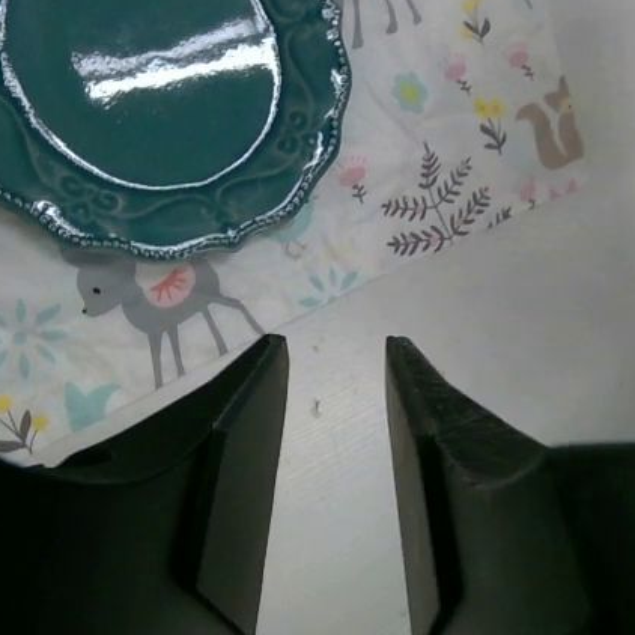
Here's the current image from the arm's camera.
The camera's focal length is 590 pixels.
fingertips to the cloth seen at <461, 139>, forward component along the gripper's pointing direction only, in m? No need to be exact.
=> Roughly 0.23 m ahead of the tips.
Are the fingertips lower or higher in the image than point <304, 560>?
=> The fingertips are higher in the image.
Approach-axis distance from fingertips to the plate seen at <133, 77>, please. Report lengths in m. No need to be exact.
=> That'd be 0.18 m.
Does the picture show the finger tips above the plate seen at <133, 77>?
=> No.
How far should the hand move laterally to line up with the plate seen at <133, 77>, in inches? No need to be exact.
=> Something like 4 in left.
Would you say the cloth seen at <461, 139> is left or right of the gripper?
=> Right, that's it.
